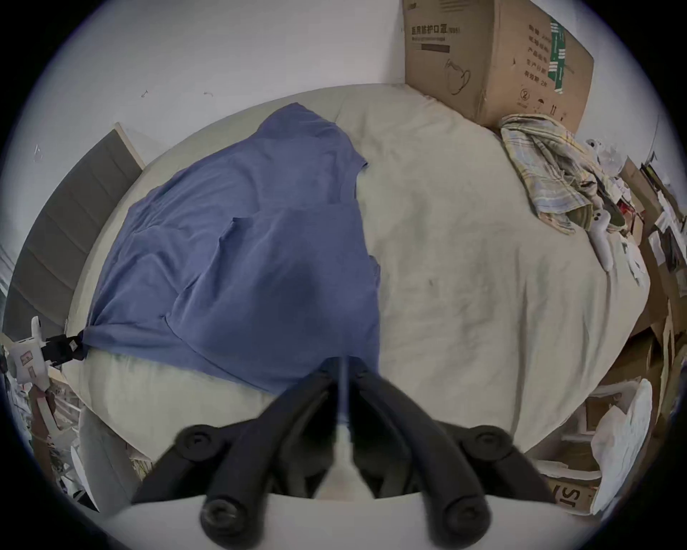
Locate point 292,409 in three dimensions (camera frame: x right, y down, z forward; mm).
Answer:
(-19, 50, 63)

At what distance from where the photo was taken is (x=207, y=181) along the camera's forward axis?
0.313 meters

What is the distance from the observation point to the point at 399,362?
0.142 meters

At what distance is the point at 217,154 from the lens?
35.9 centimetres

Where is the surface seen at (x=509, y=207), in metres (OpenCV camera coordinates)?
(0.230, -0.093, 0.209)

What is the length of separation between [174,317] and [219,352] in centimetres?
7.5

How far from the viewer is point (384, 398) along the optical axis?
6.9 cm

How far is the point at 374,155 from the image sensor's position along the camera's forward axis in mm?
279

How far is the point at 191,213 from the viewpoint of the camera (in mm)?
263

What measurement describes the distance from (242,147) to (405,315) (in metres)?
0.450

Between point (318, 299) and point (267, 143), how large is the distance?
0.357 meters

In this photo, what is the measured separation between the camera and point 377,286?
17.3 cm

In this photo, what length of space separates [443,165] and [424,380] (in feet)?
0.957

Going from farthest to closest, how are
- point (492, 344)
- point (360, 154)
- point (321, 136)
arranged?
point (321, 136), point (360, 154), point (492, 344)

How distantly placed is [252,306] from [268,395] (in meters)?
0.076

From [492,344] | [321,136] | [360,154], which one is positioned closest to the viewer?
[492,344]

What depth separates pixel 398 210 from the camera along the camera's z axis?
216mm

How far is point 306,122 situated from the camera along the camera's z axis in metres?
0.349

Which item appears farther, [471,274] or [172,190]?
[172,190]

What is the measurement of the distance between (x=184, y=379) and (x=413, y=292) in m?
0.243

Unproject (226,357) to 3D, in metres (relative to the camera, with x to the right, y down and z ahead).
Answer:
(-0.098, 0.069, 0.144)

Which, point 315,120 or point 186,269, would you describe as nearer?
point 186,269

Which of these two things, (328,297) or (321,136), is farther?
(321,136)
